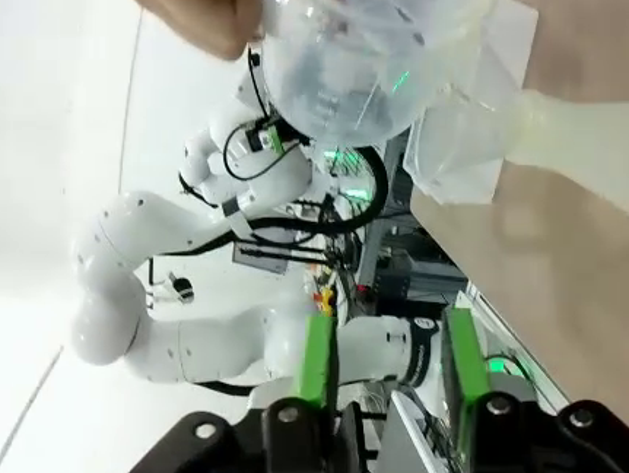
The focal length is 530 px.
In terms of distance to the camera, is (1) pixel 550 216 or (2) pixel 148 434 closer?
(1) pixel 550 216

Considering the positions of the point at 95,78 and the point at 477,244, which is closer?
the point at 477,244

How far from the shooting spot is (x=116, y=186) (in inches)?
171.37

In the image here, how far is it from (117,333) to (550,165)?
699 millimetres

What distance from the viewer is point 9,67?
3.814 m

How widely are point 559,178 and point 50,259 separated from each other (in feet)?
15.750

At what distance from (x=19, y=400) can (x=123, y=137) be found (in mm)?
2264

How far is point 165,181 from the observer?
174.49 inches

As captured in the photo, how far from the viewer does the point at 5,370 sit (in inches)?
127.12

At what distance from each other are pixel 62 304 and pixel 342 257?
2946 mm

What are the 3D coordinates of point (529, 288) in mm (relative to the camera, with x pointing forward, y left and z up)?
(566, -242, -61)

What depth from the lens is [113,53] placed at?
393.3 cm

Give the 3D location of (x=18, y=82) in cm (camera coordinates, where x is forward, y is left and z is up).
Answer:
(387.6, 254.0, 125.2)

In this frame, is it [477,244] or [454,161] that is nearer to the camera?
[454,161]

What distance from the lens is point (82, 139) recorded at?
415.3 centimetres

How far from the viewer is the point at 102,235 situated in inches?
30.15

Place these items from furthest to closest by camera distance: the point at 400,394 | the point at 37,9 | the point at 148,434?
the point at 37,9, the point at 148,434, the point at 400,394

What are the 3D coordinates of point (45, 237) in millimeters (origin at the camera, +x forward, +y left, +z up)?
(4401, 2447, -31)

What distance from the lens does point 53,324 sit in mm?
3832

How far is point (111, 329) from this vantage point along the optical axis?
78.6 cm

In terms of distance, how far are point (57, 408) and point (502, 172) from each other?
332.3 cm

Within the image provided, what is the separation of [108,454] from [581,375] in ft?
10.130

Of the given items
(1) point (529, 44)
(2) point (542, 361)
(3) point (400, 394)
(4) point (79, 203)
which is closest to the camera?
(2) point (542, 361)
